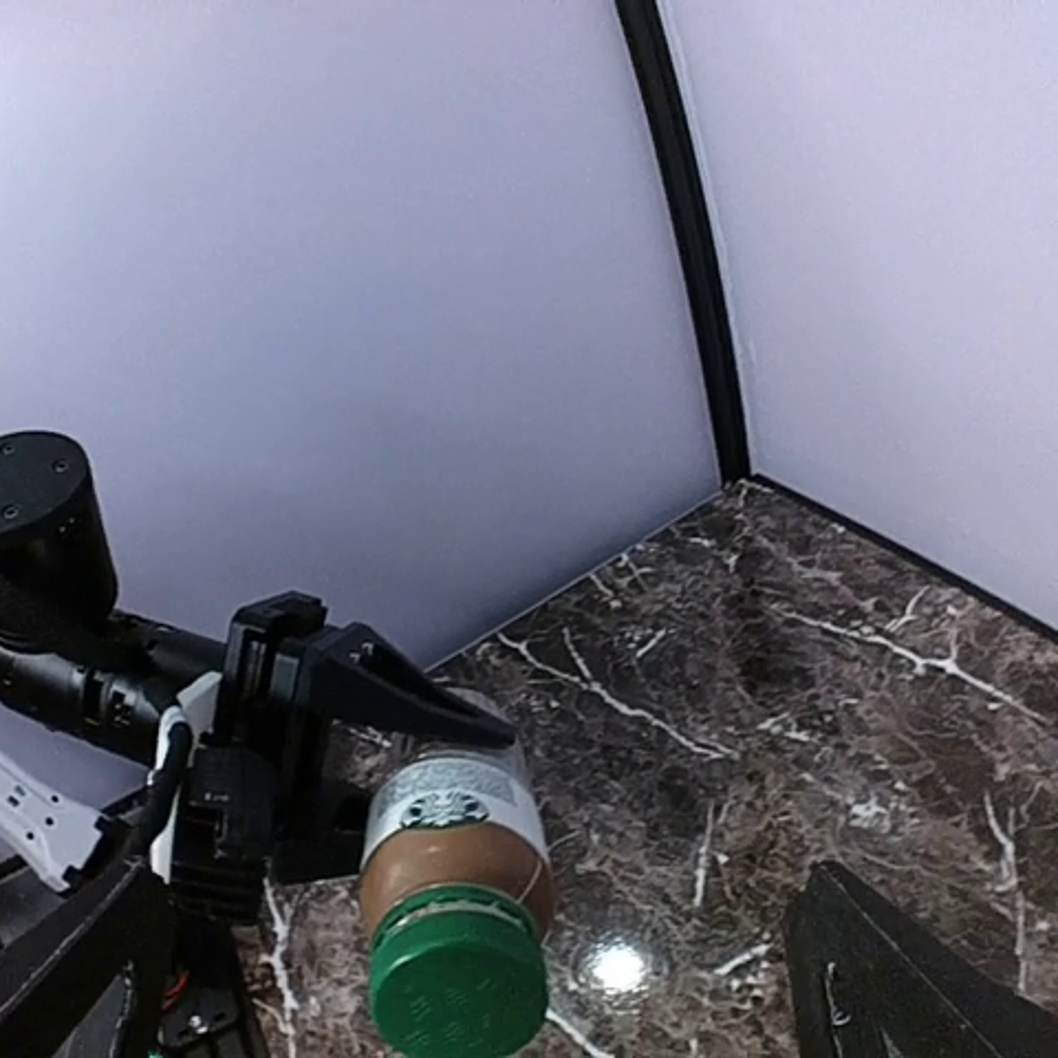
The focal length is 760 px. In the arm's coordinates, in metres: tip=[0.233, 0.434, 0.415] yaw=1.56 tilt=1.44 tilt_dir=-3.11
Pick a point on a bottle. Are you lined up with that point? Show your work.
Bottle: pixel (459, 898)
Where the gripper would land if lowered straight down: below the picture
Gap right in the picture ≈ -0.023 m
Gap up in the picture ≈ 0.037 m
Picture right, in the arm's axes = (cos(yaw), sin(yaw)) = (cos(1.56), sin(1.56)) = (0.011, 1.000)
Picture up, in the arm's axes = (-sin(yaw), cos(yaw)) = (-1.000, 0.011)
Move = gap right * picture right + gap up * picture up = -0.023 * (0.011, 1.000) + 0.037 * (-1.000, 0.011) = (-0.037, -0.023) m
Goal = tip + move = (0.233, 0.434) + (-0.037, -0.023) = (0.196, 0.411) m
Distance to move = sqrt((-0.037)^2 + (-0.023)^2) = 0.044 m
Lined up (within 0.02 m)? 0.044 >= 0.02, so no
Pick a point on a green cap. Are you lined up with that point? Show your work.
Green cap: pixel (459, 957)
Where the gripper would land if lowered straight down: below the picture
Gap right in the picture ≈ -0.022 m
Gap up in the picture ≈ 0.020 m
Picture right, in the arm's axes = (cos(yaw), sin(yaw)) = (cos(1.56), sin(1.56)) = (0.011, 1.000)
Picture up, in the arm's axes = (-sin(yaw), cos(yaw)) = (-1.000, 0.011)
Move = gap right * picture right + gap up * picture up = -0.022 * (0.011, 1.000) + 0.020 * (-1.000, 0.011) = (-0.020, -0.022) m
Goal = tip + move = (0.233, 0.434) + (-0.020, -0.022) = (0.213, 0.412) m
Distance to move = sqrt((-0.020)^2 + (-0.022)^2) = 0.030 m
Lined up (within 0.02 m)? 0.030 >= 0.02, so no
